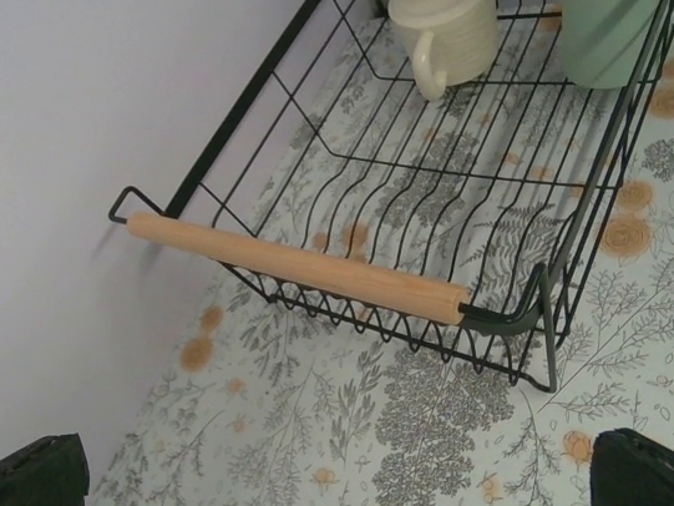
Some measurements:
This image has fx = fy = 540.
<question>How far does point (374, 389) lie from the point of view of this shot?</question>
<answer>45.3 cm</answer>
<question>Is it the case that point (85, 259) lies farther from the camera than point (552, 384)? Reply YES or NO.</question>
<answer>YES</answer>
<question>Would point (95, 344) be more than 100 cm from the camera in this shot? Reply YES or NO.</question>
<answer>NO</answer>
